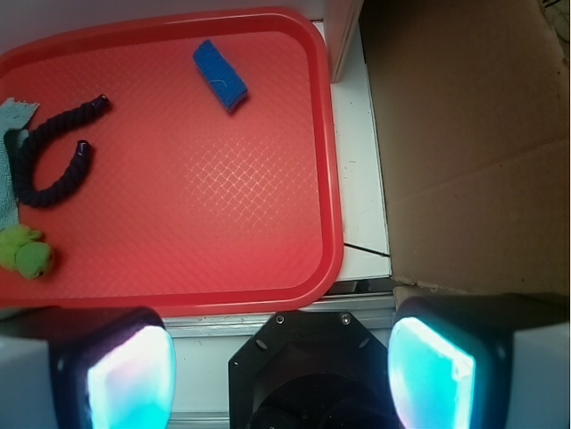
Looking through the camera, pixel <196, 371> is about 29.2 centimetres away.
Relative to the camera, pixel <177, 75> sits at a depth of 30.5 centimetres.
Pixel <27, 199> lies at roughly 28.7 centimetres from the camera.
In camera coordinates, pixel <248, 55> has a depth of 30.6 centimetres.
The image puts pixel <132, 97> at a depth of 30.3 centimetres.
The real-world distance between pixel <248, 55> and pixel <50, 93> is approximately 22.3 centimetres.
